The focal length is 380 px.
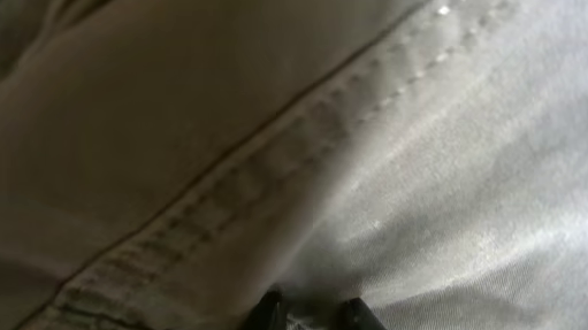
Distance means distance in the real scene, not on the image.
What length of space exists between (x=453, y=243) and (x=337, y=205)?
0.123 ft

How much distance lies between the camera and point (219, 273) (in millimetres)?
98

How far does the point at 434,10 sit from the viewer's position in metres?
0.086

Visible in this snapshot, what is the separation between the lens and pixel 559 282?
127mm

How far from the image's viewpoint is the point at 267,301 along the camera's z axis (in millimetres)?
85

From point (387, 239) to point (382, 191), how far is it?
1.4 cm

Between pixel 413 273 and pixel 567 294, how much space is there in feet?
0.234

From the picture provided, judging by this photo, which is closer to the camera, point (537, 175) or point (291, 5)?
point (291, 5)

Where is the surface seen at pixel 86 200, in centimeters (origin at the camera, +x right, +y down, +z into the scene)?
(-4.9, 0.9, 9.1)

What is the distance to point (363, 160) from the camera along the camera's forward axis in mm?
97

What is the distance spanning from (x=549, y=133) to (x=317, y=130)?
0.069 m

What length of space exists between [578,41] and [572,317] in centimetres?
10.5

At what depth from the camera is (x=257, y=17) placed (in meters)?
0.082

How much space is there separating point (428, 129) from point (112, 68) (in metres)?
0.078

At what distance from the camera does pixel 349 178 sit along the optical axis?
0.098 m

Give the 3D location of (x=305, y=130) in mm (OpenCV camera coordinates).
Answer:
(3, -8, 91)

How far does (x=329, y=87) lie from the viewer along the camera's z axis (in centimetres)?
8.9

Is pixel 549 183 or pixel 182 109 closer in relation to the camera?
pixel 182 109

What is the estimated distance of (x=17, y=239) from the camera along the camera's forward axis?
90mm

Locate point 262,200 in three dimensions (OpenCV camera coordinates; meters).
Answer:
(-0.008, 0.009, 0.095)
